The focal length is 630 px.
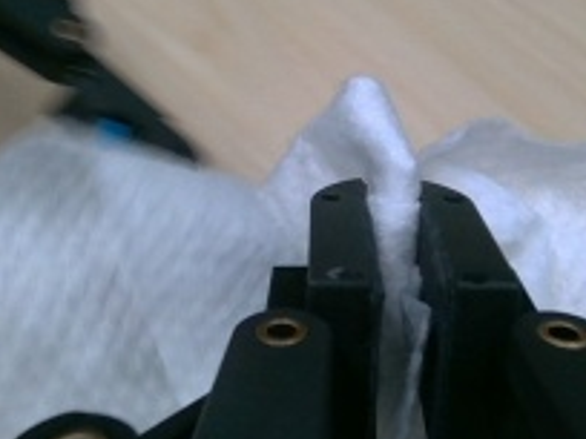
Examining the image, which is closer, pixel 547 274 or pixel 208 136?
pixel 547 274

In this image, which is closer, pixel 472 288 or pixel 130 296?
pixel 472 288

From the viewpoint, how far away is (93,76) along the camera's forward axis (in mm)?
140

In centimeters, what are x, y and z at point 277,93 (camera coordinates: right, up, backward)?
(-0.5, 4.7, -23.2)

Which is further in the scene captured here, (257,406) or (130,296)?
(130,296)

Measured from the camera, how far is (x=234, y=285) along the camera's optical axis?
110 millimetres

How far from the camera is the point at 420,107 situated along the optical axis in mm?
231

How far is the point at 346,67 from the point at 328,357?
192mm

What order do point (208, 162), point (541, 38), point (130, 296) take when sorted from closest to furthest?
point (130, 296), point (208, 162), point (541, 38)

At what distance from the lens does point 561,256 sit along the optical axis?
0.134 m

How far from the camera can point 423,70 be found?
243 mm

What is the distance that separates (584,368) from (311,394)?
28 mm

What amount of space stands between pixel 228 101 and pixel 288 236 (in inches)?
5.03

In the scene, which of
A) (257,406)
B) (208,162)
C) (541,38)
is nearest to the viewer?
(257,406)

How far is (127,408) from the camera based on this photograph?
114mm

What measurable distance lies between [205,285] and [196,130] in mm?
119

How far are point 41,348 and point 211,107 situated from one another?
0.444 ft

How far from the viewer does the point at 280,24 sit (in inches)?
10.00

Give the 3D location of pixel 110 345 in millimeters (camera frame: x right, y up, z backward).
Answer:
(-31, -21, -109)

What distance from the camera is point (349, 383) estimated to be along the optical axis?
0.076 meters

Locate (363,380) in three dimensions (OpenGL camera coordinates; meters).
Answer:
(0.009, -0.019, -0.075)

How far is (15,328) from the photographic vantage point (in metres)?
0.104
